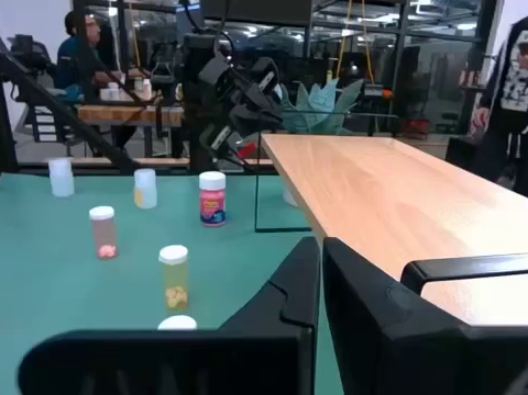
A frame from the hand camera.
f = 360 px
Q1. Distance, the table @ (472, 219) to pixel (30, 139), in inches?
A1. 89.1 in

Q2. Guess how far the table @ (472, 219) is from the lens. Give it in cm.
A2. 23.6 cm

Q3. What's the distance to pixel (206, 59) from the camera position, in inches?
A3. 23.0 in

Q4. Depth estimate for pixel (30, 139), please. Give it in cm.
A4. 199.7 cm

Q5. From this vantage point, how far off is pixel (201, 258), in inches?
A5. 18.2 in

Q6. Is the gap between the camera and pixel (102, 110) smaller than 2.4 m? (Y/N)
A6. Y

